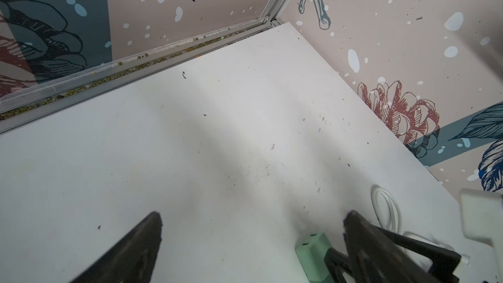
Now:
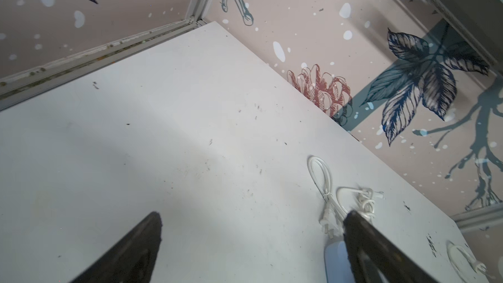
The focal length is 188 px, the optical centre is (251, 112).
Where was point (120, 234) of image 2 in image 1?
[188, 217]
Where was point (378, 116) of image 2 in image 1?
[476, 158]
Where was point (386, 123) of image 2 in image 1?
[486, 170]
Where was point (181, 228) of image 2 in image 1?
[238, 228]
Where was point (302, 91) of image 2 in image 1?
[373, 108]
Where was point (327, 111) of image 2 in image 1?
[401, 136]
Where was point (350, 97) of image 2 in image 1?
[438, 126]
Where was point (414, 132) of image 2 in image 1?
out of view
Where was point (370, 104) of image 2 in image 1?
[466, 141]
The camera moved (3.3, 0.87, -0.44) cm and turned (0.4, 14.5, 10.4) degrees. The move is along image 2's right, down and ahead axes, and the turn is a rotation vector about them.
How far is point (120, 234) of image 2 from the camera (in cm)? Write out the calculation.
Match in image 1: (188, 217)
Lens distortion: small, but non-square pixels can throw off triangulation
Estimated depth ≈ 18.1 cm
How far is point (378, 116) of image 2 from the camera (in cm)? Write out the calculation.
Match in image 1: (476, 158)
Lens distortion: small
Without the rotation = (476, 158) rotated by (-0.4, -14.5, -10.4) degrees = (389, 121)
Disparity in x = 389 - 378 = 11 px
Pixels from centre = 389 - 251 = 138 px
Depth = (focal length * move right - pixels from centre * move ahead) / disparity = (188 * 3.3 - 138 * (-0.44)) / 11 = (620.4 - (-60.72)) / 11 = 681.12 / 11 = 61.9 cm
